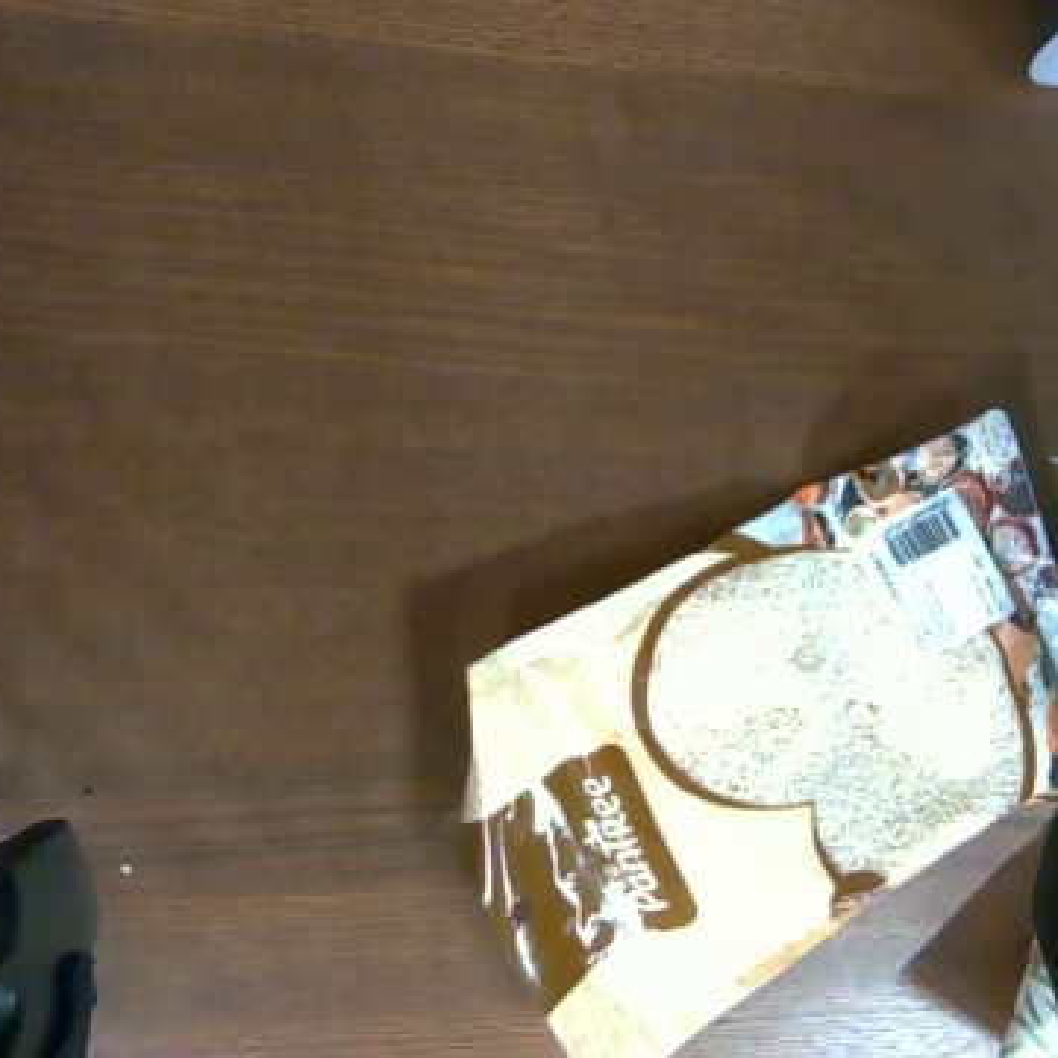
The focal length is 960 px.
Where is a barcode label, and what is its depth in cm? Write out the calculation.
Location: (930, 530)
Edge pixels: (890, 551), (953, 519)
Span in pixels = sqrt((953 - 890)^2 + (551 - 519)^2) = 71 px
True span ≈ 2.4 cm
Depth = focal length * true span / span in pixels = 960 * 2.4 / 71 = 32.5 cm
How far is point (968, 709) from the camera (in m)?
0.33
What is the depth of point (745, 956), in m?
0.32
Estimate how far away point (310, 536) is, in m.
0.32
